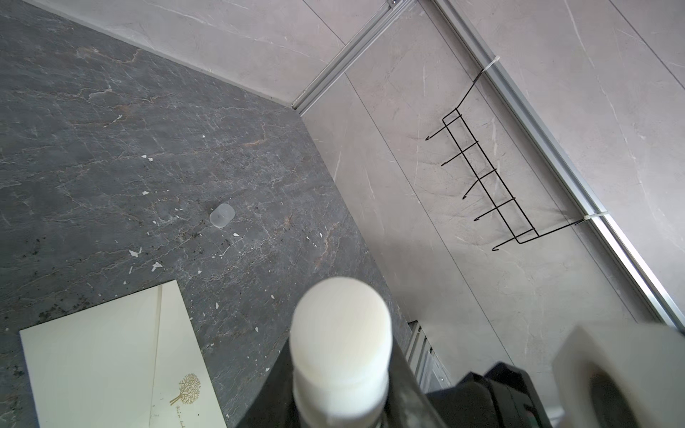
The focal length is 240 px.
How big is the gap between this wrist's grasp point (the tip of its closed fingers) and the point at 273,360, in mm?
283

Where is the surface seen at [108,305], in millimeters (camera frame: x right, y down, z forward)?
(-219, 90, 224)

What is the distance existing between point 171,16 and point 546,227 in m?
0.850

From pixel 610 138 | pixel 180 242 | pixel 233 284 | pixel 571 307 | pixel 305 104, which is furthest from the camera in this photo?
pixel 305 104

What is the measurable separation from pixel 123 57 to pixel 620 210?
3.068ft

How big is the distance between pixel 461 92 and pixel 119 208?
69.8cm

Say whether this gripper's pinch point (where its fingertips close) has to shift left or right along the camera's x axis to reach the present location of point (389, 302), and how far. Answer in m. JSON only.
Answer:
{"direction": "right", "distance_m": 0.125}

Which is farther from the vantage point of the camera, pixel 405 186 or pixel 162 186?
pixel 405 186

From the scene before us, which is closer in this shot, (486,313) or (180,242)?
(180,242)

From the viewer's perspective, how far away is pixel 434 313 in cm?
67.4

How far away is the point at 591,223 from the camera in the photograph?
495 mm

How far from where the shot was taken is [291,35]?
1.885 feet

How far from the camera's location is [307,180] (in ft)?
1.992

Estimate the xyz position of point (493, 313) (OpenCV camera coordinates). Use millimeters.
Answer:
(383, 263, 605)

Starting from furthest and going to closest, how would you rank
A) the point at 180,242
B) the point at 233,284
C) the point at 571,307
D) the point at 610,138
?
the point at 571,307
the point at 610,138
the point at 233,284
the point at 180,242

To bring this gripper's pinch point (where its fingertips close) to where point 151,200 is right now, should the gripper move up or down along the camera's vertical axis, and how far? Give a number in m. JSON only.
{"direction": "up", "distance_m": 0.053}

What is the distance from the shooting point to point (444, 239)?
0.647m

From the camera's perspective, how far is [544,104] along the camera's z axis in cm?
52.8

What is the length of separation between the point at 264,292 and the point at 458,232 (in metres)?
0.503

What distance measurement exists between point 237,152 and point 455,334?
69.1 centimetres

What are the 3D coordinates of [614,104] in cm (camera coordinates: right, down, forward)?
(54.6, -18.3, 47.8)

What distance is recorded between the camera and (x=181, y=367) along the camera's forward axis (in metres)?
0.242

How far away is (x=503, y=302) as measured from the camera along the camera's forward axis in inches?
23.35

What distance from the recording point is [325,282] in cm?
5.8

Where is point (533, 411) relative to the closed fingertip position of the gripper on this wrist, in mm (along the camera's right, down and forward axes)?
(91, 41, 19)

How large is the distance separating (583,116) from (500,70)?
0.619 ft

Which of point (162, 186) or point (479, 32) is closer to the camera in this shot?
point (162, 186)
